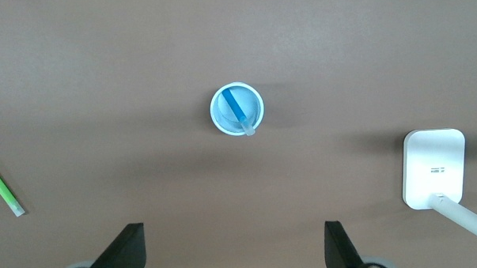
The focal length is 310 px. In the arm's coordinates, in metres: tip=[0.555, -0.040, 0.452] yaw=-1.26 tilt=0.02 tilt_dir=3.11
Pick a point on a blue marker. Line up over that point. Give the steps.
Blue marker: pixel (247, 126)
Where the gripper would land: (248, 123)
Error right in the picture ~ -0.001 m
Error up in the picture ~ -0.004 m
Picture right, in the arm's axes = (cos(yaw), sin(yaw)) = (cos(-1.26), sin(-1.26)) = (0.306, -0.952)
Picture up, in the arm's axes = (-sin(yaw), cos(yaw)) = (0.952, 0.306)
Move = error right * picture right + error up * picture up = -0.001 * (0.306, -0.952) + (-0.004) * (0.952, 0.306) = (-0.004, 0.000) m
Target = tip + move = (0.555, -0.040) + (-0.004, 0.000) = (0.551, -0.040) m
Distance to move = sqrt((-0.004)**2 + 0.000**2) = 0.004 m
Lined up before the move (within 0.02 m)? 0.004 < 0.02, so yes
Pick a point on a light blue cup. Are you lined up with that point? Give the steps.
Light blue cup: pixel (220, 119)
Where the gripper would land: (248, 123)
Error right in the picture ~ -0.051 m
Error up in the picture ~ 0.002 m
Picture right, in the arm's axes = (cos(yaw), sin(yaw)) = (cos(-1.26), sin(-1.26)) = (0.306, -0.952)
Picture up, in the arm's axes = (-sin(yaw), cos(yaw)) = (0.952, 0.306)
Move = error right * picture right + error up * picture up = -0.051 * (0.306, -0.952) + 0.002 * (0.952, 0.306) = (-0.014, 0.049) m
Target = tip + move = (0.555, -0.040) + (-0.014, 0.049) = (0.541, 0.009) m
Distance to move = sqrt((-0.014)**2 + 0.049**2) = 0.051 m
Lined up (within 0.02 m)? 0.051 >= 0.02, so no
